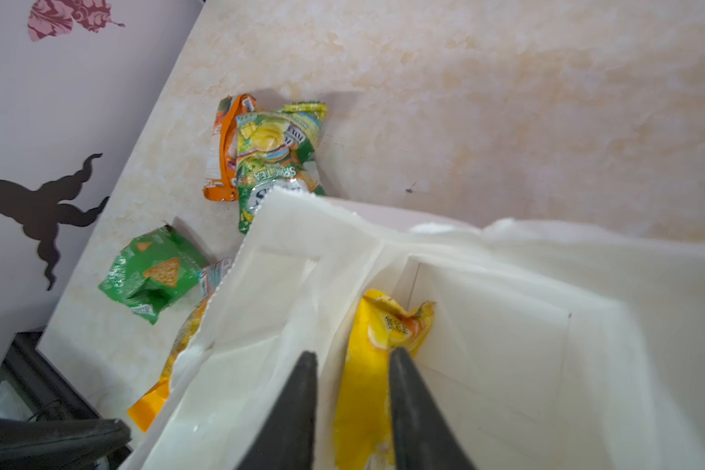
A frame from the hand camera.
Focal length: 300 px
Q1. Scanning the photo from its left edge to its right, does the centre come before or after the green packet at pixel column 157, row 266?
(A) before
(B) after
A1. B

Q2. A horizontal line sweeps up the photo from the bottom edge. Which of the orange packet at pixel column 220, row 172 or the green packet at pixel column 157, row 266 does it touch first?
(A) the orange packet
(B) the green packet
A2. B

